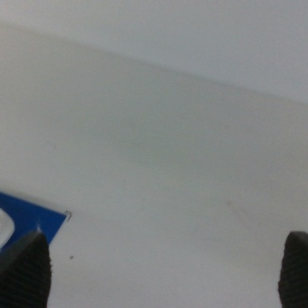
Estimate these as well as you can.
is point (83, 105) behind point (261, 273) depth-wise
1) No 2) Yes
2
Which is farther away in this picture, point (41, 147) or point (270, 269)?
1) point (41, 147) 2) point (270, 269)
1
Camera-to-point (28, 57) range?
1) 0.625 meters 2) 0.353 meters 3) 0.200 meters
1
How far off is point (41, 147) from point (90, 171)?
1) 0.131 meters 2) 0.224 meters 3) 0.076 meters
3
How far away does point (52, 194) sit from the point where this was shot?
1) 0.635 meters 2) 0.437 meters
2
